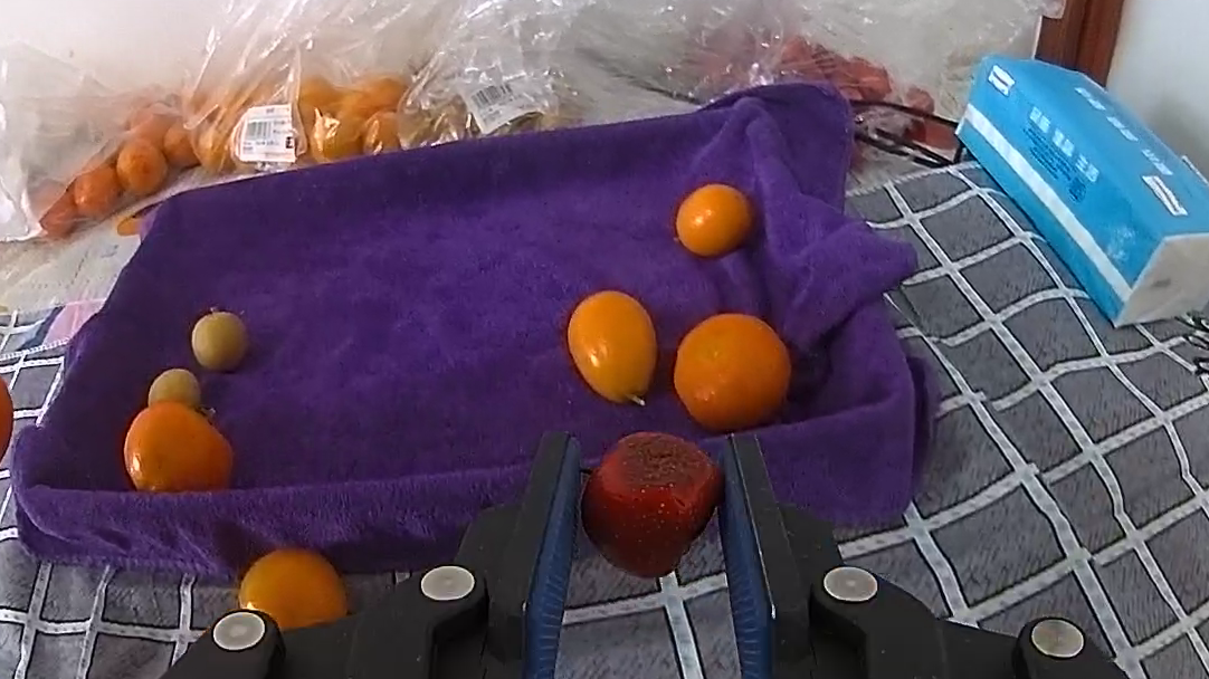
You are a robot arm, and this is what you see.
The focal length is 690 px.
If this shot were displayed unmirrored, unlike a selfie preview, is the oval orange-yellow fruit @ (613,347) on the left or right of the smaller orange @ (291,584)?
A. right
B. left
A.
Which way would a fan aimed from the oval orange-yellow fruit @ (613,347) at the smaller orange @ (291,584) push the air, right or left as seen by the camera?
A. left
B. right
A.
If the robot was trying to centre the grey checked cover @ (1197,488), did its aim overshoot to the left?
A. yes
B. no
A.
